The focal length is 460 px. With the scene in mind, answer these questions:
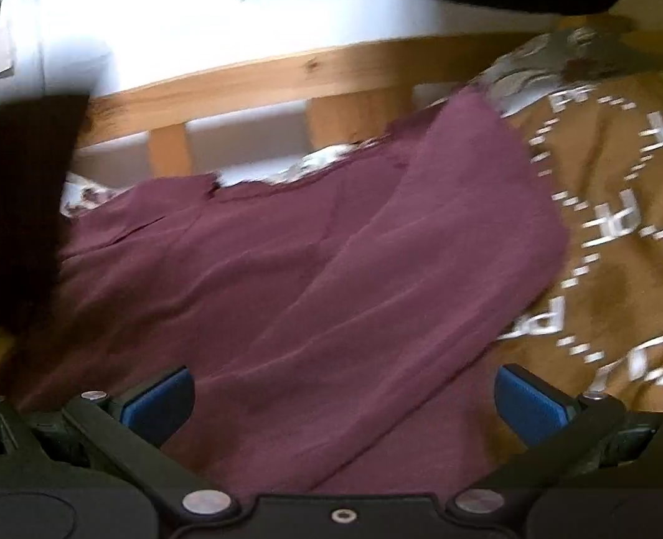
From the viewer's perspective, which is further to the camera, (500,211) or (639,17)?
(639,17)

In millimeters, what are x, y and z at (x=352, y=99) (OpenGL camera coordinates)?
(22, 185, -484)

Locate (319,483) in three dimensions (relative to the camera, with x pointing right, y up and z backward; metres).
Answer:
(-0.005, -0.086, -0.174)

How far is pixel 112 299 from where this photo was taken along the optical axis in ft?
1.03

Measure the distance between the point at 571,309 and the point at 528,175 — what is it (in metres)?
0.09

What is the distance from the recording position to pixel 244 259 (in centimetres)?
30.8

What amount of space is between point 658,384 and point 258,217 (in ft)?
0.94

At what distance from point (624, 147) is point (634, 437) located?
0.21 metres

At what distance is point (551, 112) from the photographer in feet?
0.86

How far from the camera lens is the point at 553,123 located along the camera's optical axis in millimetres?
258

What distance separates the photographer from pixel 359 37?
517 mm

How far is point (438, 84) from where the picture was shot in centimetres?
47.6

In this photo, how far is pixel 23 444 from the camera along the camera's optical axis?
0.207 feet

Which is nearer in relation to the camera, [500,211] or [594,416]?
[594,416]

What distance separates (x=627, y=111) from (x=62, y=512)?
311 mm

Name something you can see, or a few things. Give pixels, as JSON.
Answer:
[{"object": "sleeve", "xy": [4, 213]}]

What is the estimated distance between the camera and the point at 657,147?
212 millimetres

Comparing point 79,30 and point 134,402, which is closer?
point 134,402
